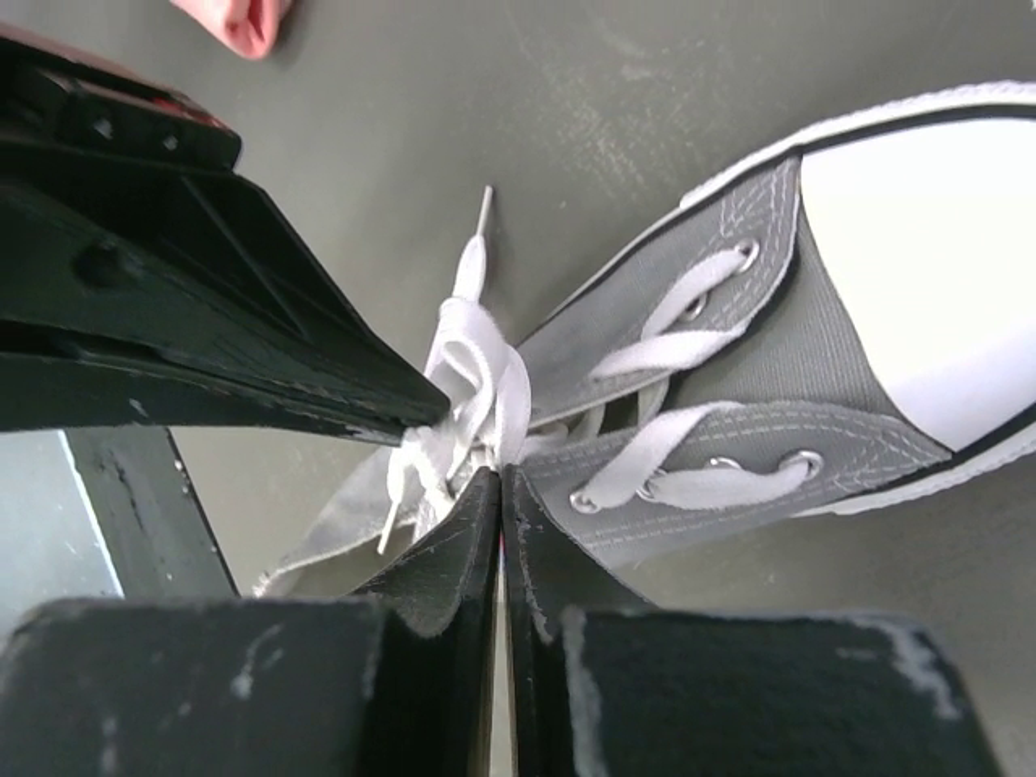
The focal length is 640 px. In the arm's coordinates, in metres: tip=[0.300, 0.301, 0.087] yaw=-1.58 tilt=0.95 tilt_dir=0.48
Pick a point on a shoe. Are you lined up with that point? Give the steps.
Shoe: pixel (811, 343)
Going straight down, the gripper lands at: (625, 443)
Offset right in the picture ≈ 0.063 m
Offset up in the picture ≈ 0.033 m
Picture right, in the arm's axes = (cos(yaw), sin(yaw)) = (cos(-1.58), sin(-1.58)) = (-0.009, -1.000)
Picture up, in the arm's axes = (-sin(yaw), cos(yaw)) = (1.000, -0.009)
Move = offset right × picture right + offset up × picture up = 0.063 × (-0.009, -1.000) + 0.033 × (1.000, -0.009) = (0.032, -0.063) m
Goal = tip + move = (0.300, 0.301) + (0.032, -0.063) = (0.332, 0.238) m
Distance to move = √(0.032² + (-0.063)²) = 0.071 m
Lined up (within 0.02 m)? 0.071 ≥ 0.02, so no
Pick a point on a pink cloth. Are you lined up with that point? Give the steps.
Pink cloth: pixel (246, 25)
Going straight down, the gripper lands at: (625, 443)
Offset right in the picture ≈ -0.174 m
Offset up in the picture ≈ 0.173 m
Picture right, in the arm's axes = (cos(yaw), sin(yaw)) = (cos(-1.58), sin(-1.58)) = (-0.009, -1.000)
Picture up, in the arm's axes = (-sin(yaw), cos(yaw)) = (1.000, -0.009)
Move = offset right × picture right + offset up × picture up = -0.174 × (-0.009, -1.000) + 0.173 × (1.000, -0.009) = (0.175, 0.172) m
Goal = tip + move = (0.300, 0.301) + (0.175, 0.172) = (0.475, 0.473) m
Distance to move = √(0.175² + 0.172²) = 0.245 m
Lined up (within 0.02 m)? 0.245 ≥ 0.02, so no
